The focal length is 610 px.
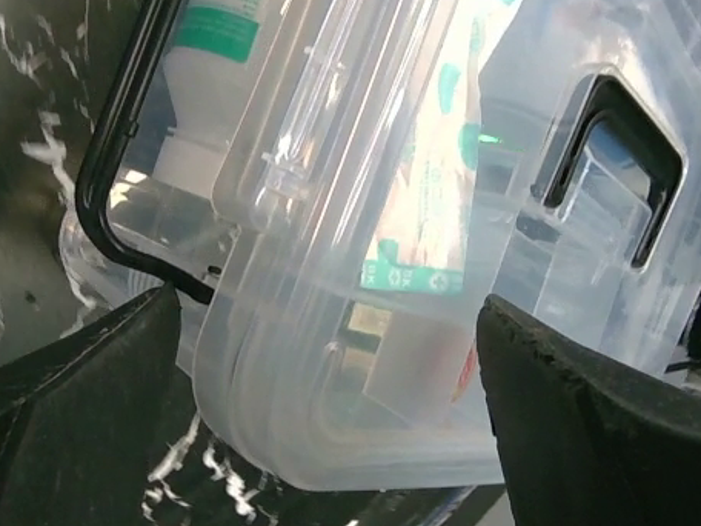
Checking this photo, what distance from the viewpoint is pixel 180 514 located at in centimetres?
28.2

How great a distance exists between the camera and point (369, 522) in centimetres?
39.8

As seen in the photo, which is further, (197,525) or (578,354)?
(197,525)

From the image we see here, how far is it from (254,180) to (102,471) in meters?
0.060

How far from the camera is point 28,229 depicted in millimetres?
198

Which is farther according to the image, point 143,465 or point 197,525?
point 197,525

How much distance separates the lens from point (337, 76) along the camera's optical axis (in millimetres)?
121

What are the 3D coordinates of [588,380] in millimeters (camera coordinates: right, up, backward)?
(35, -17, -91)

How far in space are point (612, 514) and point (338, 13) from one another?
0.099 m

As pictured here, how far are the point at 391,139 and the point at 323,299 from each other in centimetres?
3.7

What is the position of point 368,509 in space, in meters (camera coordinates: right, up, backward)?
(0.011, -0.157, -0.394)

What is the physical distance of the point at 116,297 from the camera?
0.748ft

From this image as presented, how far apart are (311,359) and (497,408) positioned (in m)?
0.041

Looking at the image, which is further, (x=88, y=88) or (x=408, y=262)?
(x=88, y=88)

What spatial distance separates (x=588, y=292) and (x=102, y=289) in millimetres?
181

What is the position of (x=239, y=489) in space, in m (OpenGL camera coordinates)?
(-0.055, -0.112, -0.304)

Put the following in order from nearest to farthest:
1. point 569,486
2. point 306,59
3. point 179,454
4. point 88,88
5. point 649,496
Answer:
point 649,496 < point 569,486 < point 306,59 < point 88,88 < point 179,454

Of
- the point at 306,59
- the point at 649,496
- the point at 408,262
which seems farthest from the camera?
the point at 408,262

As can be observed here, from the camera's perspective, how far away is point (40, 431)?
0.264ft

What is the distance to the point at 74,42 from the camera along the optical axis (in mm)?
191

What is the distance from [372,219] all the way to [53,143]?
0.125 m

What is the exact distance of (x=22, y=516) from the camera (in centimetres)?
7.6

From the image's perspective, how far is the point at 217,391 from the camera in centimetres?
13.0
